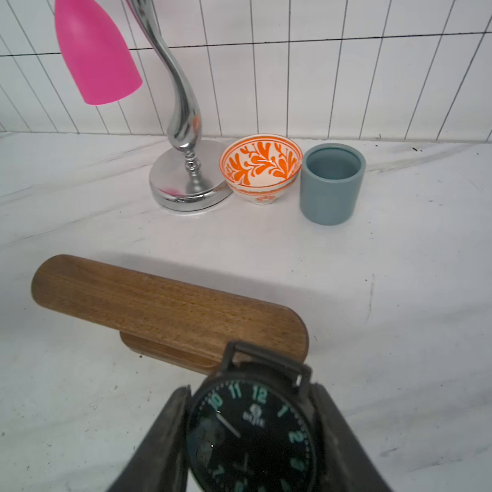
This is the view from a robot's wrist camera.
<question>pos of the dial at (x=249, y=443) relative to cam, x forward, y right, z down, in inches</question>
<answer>(2.7, 0.0, 1.8)</answer>
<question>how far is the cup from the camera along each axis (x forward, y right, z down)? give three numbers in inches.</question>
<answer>(14.4, 4.5, -3.9)</answer>
